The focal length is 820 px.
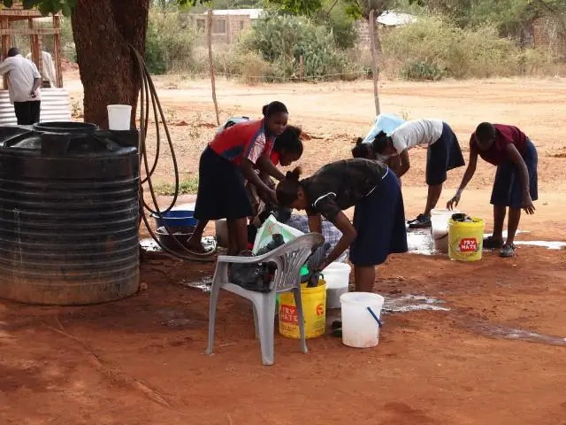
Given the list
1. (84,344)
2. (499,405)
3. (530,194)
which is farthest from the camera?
(530,194)

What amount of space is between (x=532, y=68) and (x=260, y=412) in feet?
85.7

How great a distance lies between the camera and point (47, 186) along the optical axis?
5414 millimetres

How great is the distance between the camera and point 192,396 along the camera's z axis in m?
4.05

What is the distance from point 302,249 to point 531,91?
19272 millimetres

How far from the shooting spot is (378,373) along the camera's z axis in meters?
4.39

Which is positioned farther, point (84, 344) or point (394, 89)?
point (394, 89)

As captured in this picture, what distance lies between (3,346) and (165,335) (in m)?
0.95

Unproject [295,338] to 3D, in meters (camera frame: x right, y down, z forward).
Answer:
(0.08, 0.76, 4.95)

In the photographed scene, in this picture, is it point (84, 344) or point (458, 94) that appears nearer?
point (84, 344)

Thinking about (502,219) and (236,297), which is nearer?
(236,297)

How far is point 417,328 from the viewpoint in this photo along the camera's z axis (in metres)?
5.24

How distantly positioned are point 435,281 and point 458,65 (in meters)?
22.8

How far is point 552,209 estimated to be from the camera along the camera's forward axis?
31.3 feet

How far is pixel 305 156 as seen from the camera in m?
13.0

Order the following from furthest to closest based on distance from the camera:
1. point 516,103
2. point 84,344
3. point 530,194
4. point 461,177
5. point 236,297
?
point 516,103 > point 461,177 > point 530,194 > point 236,297 > point 84,344

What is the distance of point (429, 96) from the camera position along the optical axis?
2167 centimetres

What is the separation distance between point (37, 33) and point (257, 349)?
12165 mm

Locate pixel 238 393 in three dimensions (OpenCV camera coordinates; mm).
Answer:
(-223, 903, 4082)

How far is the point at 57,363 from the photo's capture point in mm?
4523

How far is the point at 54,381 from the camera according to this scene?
14.0ft

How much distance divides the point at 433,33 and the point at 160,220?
78.6 feet

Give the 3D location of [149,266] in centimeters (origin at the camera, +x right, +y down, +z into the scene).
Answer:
(-112, 45, 688)
